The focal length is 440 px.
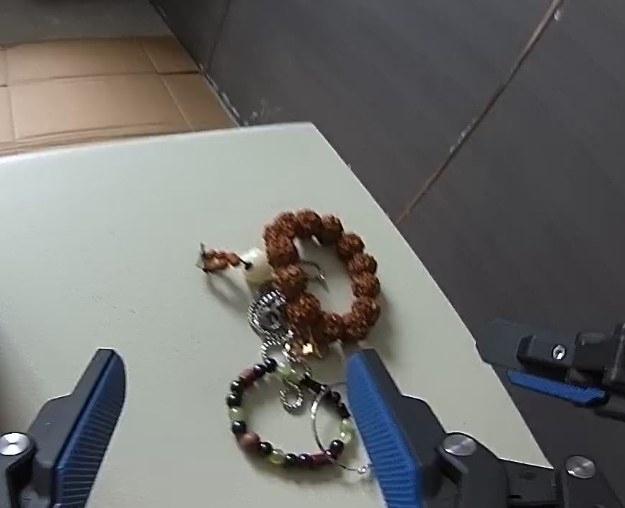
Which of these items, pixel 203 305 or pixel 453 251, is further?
pixel 453 251

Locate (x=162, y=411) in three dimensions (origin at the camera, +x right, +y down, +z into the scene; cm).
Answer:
(-6.9, 7.6, 19.4)

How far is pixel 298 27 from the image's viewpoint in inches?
33.73

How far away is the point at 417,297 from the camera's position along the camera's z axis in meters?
0.312

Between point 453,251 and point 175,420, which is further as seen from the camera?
point 453,251

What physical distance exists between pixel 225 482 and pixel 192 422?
3.4 cm

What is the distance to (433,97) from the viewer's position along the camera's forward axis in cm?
67.0

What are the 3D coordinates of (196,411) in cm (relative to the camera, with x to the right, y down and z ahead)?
(-5.4, 7.7, 20.1)

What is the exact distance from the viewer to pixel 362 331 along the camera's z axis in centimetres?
25.3

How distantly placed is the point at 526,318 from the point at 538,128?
0.277m

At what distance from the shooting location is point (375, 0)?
696mm

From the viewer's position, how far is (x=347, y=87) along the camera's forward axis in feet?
2.625

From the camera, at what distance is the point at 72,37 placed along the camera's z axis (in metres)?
1.069

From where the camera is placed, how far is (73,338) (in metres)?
0.194

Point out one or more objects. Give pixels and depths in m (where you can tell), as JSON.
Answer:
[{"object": "white table", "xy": [114, 259], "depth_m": 0.231}, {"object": "brown seed-bead bracelet", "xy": [356, 273]}]

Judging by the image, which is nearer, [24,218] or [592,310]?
[24,218]

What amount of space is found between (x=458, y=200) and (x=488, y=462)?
0.649 m

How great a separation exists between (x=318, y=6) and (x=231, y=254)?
2.439 ft
